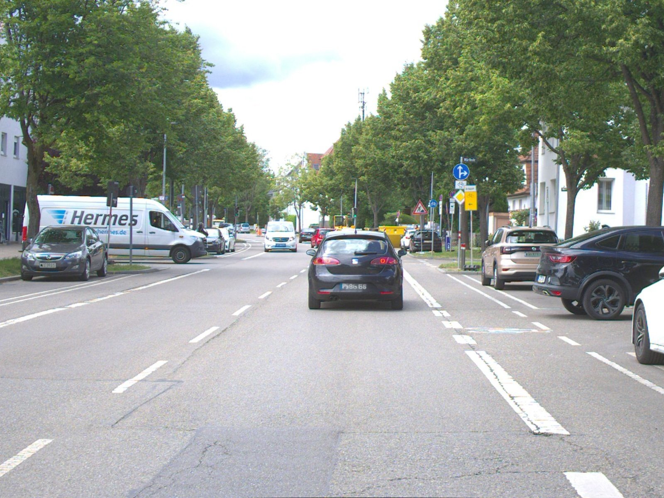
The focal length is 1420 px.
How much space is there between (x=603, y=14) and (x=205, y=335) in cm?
1304

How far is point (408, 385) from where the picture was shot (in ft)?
44.2

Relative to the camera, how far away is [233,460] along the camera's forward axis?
9.18m

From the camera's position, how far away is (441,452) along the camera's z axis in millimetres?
9590

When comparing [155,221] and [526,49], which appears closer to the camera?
[526,49]

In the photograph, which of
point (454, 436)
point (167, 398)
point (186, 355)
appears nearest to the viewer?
point (454, 436)

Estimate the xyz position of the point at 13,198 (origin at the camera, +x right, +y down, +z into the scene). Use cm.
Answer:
(-1766, -281, 7918)

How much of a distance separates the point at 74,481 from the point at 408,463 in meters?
2.12

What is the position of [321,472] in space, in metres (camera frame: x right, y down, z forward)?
(-0.06, 1.36, 8.74)

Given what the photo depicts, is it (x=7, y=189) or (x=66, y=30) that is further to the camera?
(x=7, y=189)

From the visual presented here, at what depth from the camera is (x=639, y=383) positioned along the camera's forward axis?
13807 mm

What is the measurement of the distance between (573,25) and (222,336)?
44.9 ft

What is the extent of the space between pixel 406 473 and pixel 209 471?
4.02 feet

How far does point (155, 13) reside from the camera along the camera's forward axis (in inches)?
1758

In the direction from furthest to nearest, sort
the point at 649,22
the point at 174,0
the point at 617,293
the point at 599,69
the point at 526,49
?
the point at 174,0
the point at 599,69
the point at 526,49
the point at 649,22
the point at 617,293

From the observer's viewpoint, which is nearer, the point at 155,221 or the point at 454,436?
the point at 454,436

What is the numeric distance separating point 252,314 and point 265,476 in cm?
1578

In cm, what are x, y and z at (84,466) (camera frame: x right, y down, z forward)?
(-156, 136, 899)

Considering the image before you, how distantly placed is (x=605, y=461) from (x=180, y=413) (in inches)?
148

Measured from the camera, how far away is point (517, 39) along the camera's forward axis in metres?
29.2

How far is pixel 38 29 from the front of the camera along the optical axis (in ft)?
140

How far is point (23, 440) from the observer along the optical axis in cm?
1005

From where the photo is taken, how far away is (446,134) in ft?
225
